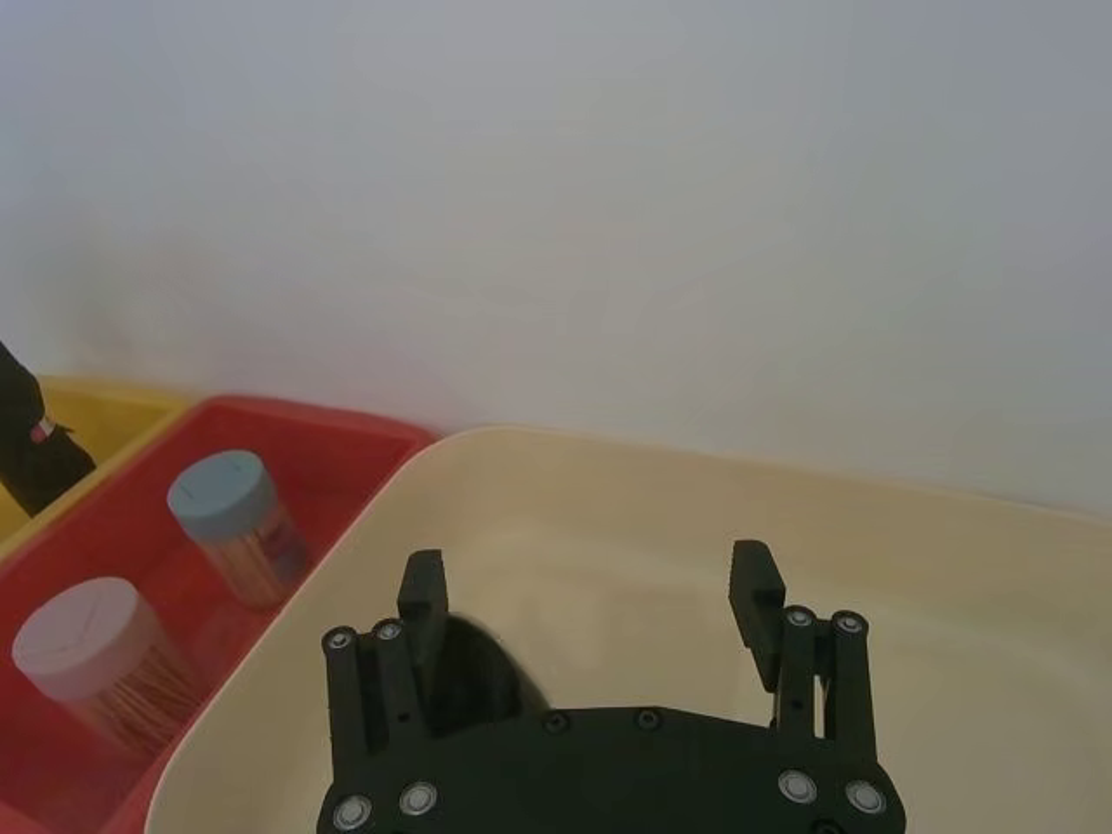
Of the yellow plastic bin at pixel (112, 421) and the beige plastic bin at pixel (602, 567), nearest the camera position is the beige plastic bin.
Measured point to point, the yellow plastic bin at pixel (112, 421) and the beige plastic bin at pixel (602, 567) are 36.2 cm apart.
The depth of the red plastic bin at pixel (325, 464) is 43.9 cm.
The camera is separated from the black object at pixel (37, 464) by 43.2 cm.
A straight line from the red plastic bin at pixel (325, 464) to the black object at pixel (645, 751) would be 38.2 cm long.
